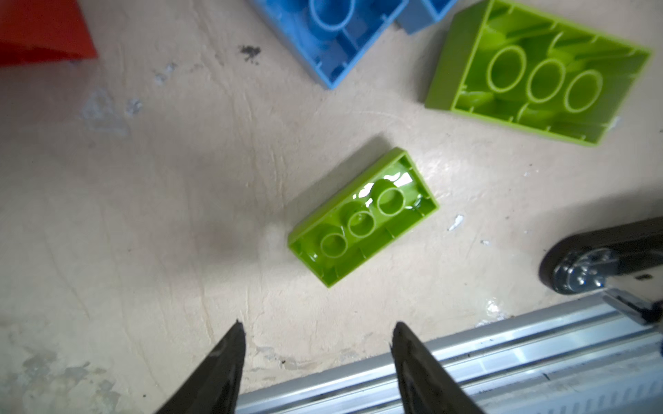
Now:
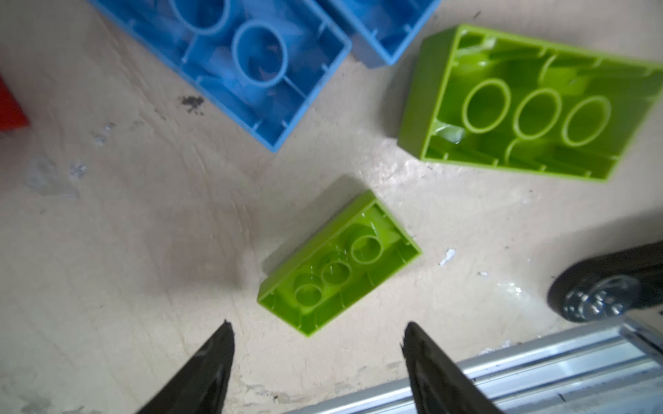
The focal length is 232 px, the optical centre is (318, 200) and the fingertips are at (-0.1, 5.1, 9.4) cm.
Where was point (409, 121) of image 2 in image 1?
[438, 83]
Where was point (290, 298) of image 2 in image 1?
[315, 248]
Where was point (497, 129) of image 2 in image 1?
[513, 92]
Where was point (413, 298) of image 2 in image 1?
[422, 263]
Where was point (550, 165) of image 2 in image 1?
[553, 128]
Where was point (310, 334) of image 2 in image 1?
[330, 285]
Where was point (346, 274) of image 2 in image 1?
[370, 225]
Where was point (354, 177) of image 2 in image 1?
[382, 137]
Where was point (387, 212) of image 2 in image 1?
[413, 165]
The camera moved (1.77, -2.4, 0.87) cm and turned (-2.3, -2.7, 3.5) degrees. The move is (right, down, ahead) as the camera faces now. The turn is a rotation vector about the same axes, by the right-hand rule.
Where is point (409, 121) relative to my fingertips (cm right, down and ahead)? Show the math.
Match in image 1: (438, 83)
Lens distortion: small
Corrected for the turn = (438, 83) rotated by (2.3, 2.7, -3.5) degrees = (447, 60)
Parallax in y = 60 - 121 = -61 px
Pixels from centre = 60 - 200 = -140 px
Depth = (focal length * move down - pixels from centre * move ahead) / parallax = (232 * (-2.4) - (-140) * 0.87) / (-61) = (-556.8 - (-121.8)) / (-61) = -435 / (-61) = 7.1 cm
Right of the camera = (x - centre x) * depth / focal length = (409 - 318) * 7.1 / 232 = 2.8 cm
Down from the camera = (y - centre y) * depth / focal length = (121 - 200) * 7.1 / 232 = -2.4 cm
From the fingertips = (right, down, depth) - fingertips = (2.8, -2.4, 7.1) - (-0.1, 5.1, 9.4) = (2.9, -7.5, -2.3) cm
Is that point where the fingertips would close? no
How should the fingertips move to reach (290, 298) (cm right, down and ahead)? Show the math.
Match in image 1: (315, 248)
Lens distortion: small
Corrected for the turn = (315, 248) rotated by (2.3, 2.7, -3.5) degrees = (329, 238)
Parallax in y = 238 - 298 = -60 px
Pixels from centre = 238 - 200 = 38 px
Depth = (focal length * move down - pixels from centre * move ahead) / parallax = (232 * (-2.4) - 38 * 0.87) / (-60) = (-556.8 - 33.06) / (-60) = -589.86 / (-60) = 9.8 cm
Right of the camera: about -1.2 cm
Down from the camera: about 3.9 cm
From the fingertips = (right, down, depth) - fingertips = (-1.2, 3.9, 9.8) - (-0.1, 5.1, 9.4) = (-1.1, -1.2, 0.4) cm
Is that point where the fingertips would close? maybe
